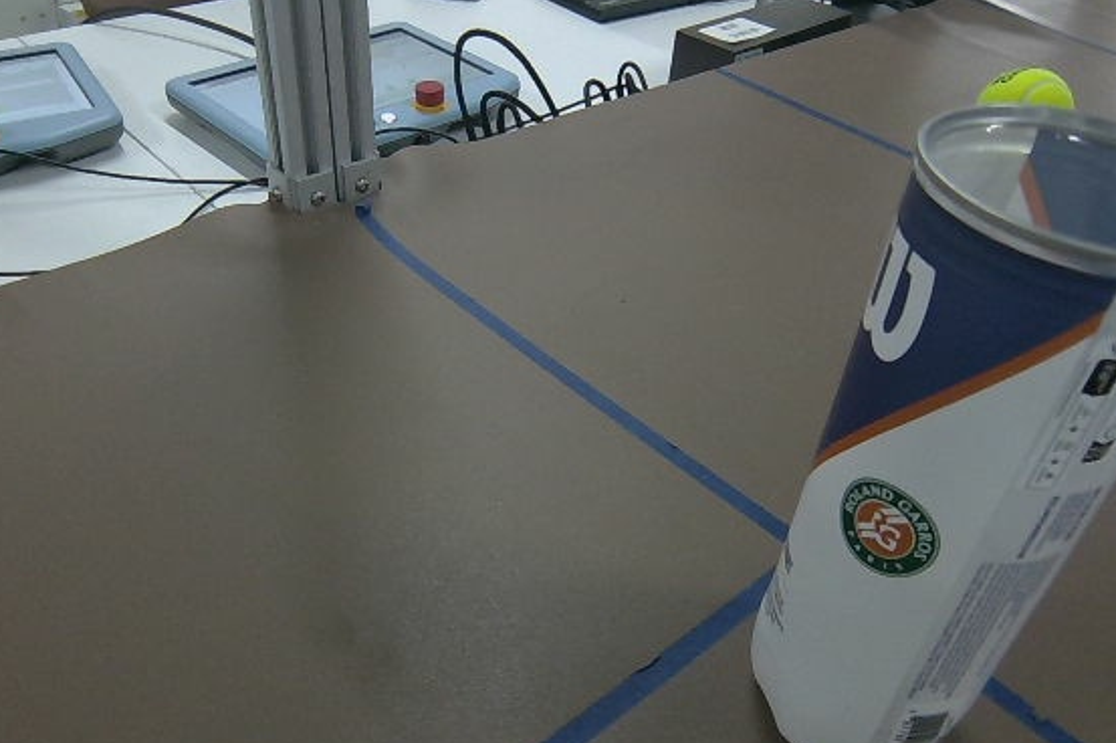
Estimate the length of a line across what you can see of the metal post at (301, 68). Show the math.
Physical size ≈ 6.4 cm
Edges: (259, 72), (368, 64)
Size in pixels = √((368 − 259)² + (72 − 64)²) = 109 px
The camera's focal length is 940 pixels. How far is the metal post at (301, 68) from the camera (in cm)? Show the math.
Depth = focal length × physical size ÷ size in pixels = 940 × 6.4 ÷ 109 = 55.2 cm
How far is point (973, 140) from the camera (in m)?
0.24
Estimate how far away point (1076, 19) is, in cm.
100.4
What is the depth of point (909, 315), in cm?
22.5
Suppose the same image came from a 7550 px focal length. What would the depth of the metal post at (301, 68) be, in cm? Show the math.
Depth = focal length × physical size ÷ size in pixels = 7550 × 6.4 ÷ 109 = 443.3 cm
